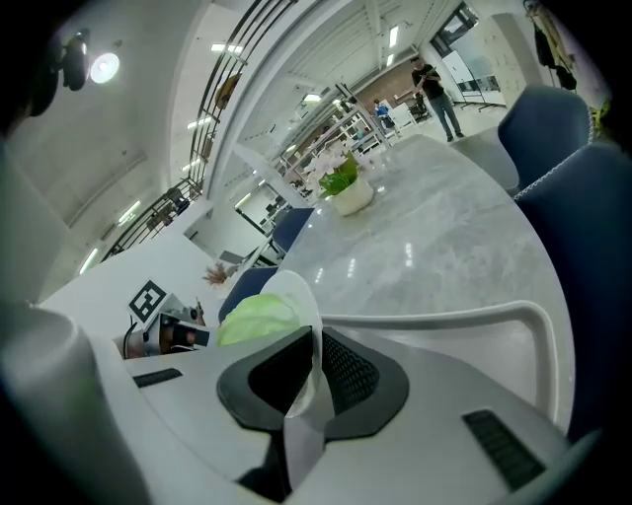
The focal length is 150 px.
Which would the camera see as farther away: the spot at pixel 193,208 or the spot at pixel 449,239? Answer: the spot at pixel 193,208
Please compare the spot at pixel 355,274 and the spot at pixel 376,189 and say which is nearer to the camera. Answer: the spot at pixel 355,274
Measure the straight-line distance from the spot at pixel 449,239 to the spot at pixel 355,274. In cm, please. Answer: 16.4cm
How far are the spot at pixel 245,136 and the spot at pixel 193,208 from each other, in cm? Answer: 258.4cm
